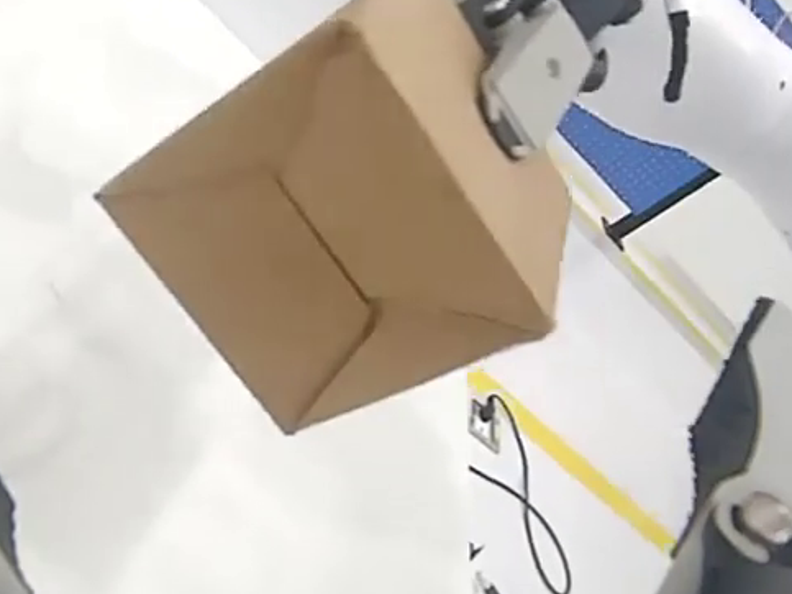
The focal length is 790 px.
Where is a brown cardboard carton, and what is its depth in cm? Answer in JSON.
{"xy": [341, 220], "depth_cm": 17.4}
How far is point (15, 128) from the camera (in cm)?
39.6
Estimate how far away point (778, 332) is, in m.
0.110
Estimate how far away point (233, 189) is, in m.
0.181
